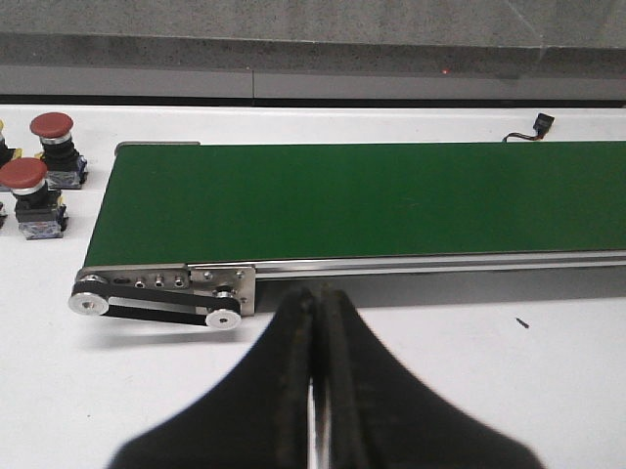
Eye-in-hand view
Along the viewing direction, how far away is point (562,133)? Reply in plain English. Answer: The range from the camera to point (562,133) is 66.5cm.
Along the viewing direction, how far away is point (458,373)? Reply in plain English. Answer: The range from the camera to point (458,373) is 40.3cm.
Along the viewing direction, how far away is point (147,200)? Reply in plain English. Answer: The range from the camera to point (147,200) is 41.7cm.
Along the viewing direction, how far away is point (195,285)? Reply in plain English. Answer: The range from the camera to point (195,285) is 38.1cm.
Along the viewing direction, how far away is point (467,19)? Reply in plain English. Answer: The range from the camera to point (467,19) is 67.7cm.
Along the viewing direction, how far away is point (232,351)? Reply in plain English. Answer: The range from the camera to point (232,351) is 40.1cm.
